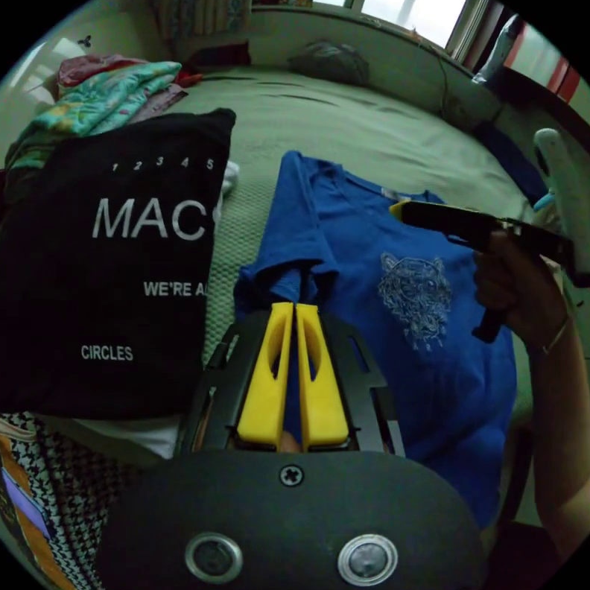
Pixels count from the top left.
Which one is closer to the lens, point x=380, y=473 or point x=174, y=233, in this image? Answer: point x=380, y=473
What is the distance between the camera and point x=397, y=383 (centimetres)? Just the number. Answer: 26.5
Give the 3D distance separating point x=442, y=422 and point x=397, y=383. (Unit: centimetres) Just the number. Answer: 11.4
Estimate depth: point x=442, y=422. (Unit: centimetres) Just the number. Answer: 24.2
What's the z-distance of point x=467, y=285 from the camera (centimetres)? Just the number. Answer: 34.8
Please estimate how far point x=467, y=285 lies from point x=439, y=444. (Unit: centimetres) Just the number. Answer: 31.4
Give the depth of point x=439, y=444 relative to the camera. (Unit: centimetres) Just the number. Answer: 23.0
